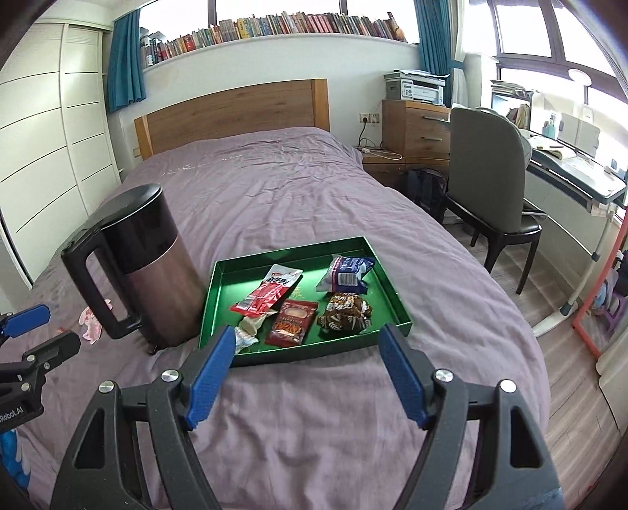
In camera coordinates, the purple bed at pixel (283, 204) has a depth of 27 inches.
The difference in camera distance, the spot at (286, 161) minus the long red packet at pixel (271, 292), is 27 inches.
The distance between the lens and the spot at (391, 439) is 8 inches.
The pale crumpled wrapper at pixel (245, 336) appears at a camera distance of 13 inches.
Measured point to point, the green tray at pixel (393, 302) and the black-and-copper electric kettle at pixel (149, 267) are 14 inches apart.
